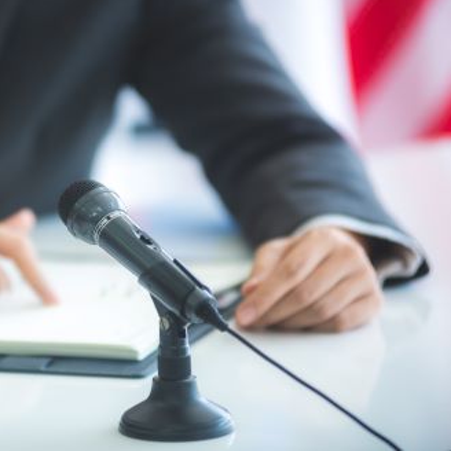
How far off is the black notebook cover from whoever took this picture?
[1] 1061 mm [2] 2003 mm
[1]
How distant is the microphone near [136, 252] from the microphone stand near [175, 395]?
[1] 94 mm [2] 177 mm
[1]
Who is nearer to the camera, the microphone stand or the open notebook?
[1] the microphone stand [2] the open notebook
[1]
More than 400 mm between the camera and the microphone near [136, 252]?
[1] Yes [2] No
[1]
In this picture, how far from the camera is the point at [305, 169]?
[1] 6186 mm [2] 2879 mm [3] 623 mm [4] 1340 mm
[4]
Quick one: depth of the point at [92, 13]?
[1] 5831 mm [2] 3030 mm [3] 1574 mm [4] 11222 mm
[3]
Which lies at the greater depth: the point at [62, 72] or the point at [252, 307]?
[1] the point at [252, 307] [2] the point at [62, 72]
[2]
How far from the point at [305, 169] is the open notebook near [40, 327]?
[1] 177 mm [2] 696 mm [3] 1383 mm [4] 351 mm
[4]
